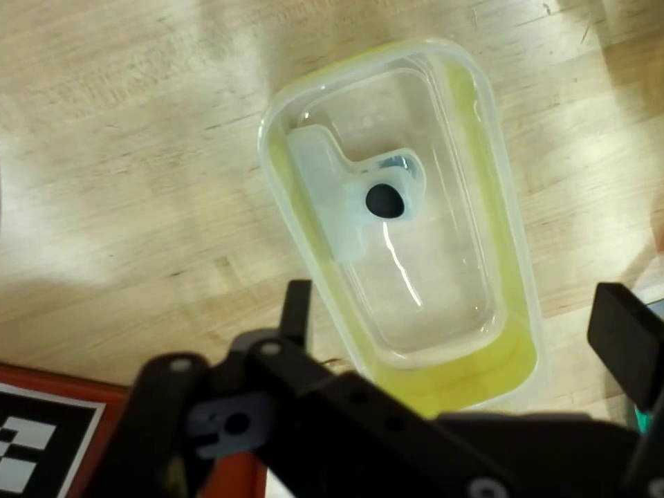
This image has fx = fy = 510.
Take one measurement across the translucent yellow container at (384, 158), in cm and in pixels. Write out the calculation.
True size ~ 14.3 cm
Opposite edges: (305, 260), (518, 211)
Size in pixels = sqrt((518 - 305)**2 + (260 - 211)**2) = 219 px
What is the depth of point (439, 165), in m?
0.31
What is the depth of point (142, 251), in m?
0.32
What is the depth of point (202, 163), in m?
0.30
